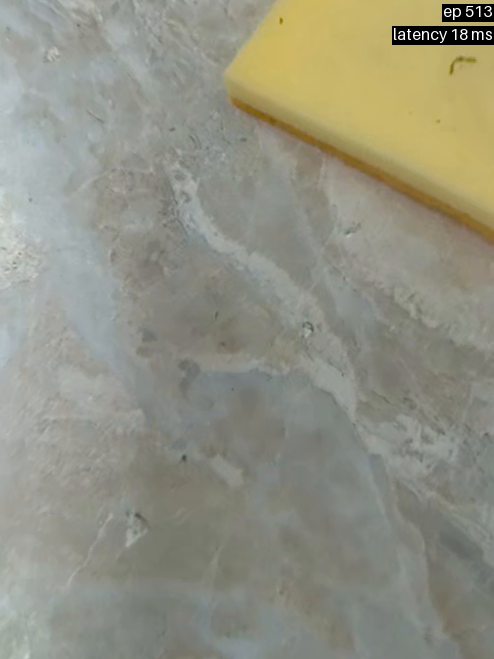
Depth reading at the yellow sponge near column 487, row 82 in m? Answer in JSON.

{"answer_m": 0.189}

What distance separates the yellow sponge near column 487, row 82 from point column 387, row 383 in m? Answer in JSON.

{"answer_m": 0.091}

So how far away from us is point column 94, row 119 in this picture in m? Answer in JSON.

{"answer_m": 0.212}

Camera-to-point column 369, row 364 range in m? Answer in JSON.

{"answer_m": 0.204}

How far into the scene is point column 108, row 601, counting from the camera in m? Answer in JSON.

{"answer_m": 0.193}

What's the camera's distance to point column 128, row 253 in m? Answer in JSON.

{"answer_m": 0.206}

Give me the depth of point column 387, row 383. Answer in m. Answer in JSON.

{"answer_m": 0.204}

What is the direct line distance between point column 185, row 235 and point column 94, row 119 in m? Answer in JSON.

{"answer_m": 0.048}

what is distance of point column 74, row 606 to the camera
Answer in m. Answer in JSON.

{"answer_m": 0.192}

